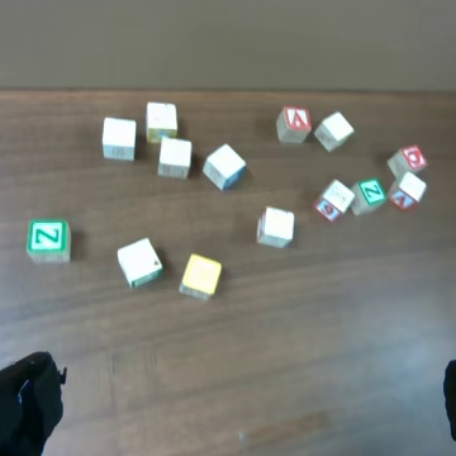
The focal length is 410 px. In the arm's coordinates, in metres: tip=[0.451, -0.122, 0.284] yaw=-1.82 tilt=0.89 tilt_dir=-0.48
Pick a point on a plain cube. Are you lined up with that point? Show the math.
Plain cube: at (119, 127)
Going straight down, the gripper lands at: (163, 395)
Error right in the image ≈ -0.070 m
Error up in the image ≈ 0.243 m
Image right, in the arm's axes = (cos(yaw), sin(yaw)) = (cos(-1.82), sin(-1.82)) = (-0.247, -0.969)
Image up, in the arm's axes = (-sin(yaw), cos(yaw)) = (0.969, -0.247)
Move = error right × image right + error up × image up = -0.070 × (-0.247, -0.969) + 0.243 × (0.969, -0.247) = (0.253, 0.008) m
New position = tip + move = (0.451, -0.122) + (0.253, 0.008) = (0.704, -0.114) m
Length of the move = √(0.253² + 0.008²) = 0.253 m
Lined up (within 0.02 m)? 0.253 ≥ 0.02, so no
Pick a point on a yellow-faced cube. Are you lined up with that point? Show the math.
Yellow-faced cube: at (203, 270)
Going straight down, the gripper lands at: (163, 395)
Error right in the image ≈ 0.023 m
Error up in the image ≈ 0.106 m
Image right, in the arm's axes = (cos(yaw), sin(yaw)) = (cos(-1.82), sin(-1.82)) = (-0.247, -0.969)
Image up, in the arm's axes = (-sin(yaw), cos(yaw)) = (0.969, -0.247)
Move = error right × image right + error up × image up = 0.023 × (-0.247, -0.969) + 0.106 × (0.969, -0.247) = (0.097, -0.048) m
New position = tip + move = (0.451, -0.122) + (0.097, -0.048) = (0.548, -0.170) m
Length of the move = √(0.097² + (-0.048)²) = 0.108 m
Lined up (within 0.02 m)? 0.108 ≥ 0.02, so no
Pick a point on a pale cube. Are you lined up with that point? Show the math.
Pale cube: at (226, 166)
Going straight down, the gripper lands at: (163, 395)
Error right in the image ≈ 0.038 m
Error up in the image ≈ 0.218 m
Image right, in the arm's axes = (cos(yaw), sin(yaw)) = (cos(-1.82), sin(-1.82)) = (-0.247, -0.969)
Image up, in the arm's axes = (-sin(yaw), cos(yaw)) = (0.969, -0.247)
Move = error right × image right + error up × image up = 0.038 × (-0.247, -0.969) + 0.218 × (0.969, -0.247) = (0.202, -0.091) m
New position = tip + move = (0.451, -0.122) + (0.202, -0.091) = (0.653, -0.213) m
Length of the move = √(0.202² + (-0.091)²) = 0.222 m
Lined up (within 0.02 m)? 0.222 ≥ 0.02, so no
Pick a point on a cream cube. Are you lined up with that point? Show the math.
Cream cube: at (336, 131)
Going straight down, the gripper lands at: (163, 395)
Error right in the image ≈ 0.167 m
Error up in the image ≈ 0.290 m
Image right, in the arm's axes = (cos(yaw), sin(yaw)) = (cos(-1.82), sin(-1.82)) = (-0.247, -0.969)
Image up, in the arm's axes = (-sin(yaw), cos(yaw)) = (0.969, -0.247)
Move = error right × image right + error up × image up = 0.167 × (-0.247, -0.969) + 0.290 × (0.969, -0.247) = (0.240, -0.233) m
New position = tip + move = (0.451, -0.122) + (0.240, -0.233) = (0.691, -0.355) m
Length of the move = √(0.240² + (-0.233)²) = 0.334 m
Lined up (within 0.02 m)? 0.334 ≥ 0.02, so no
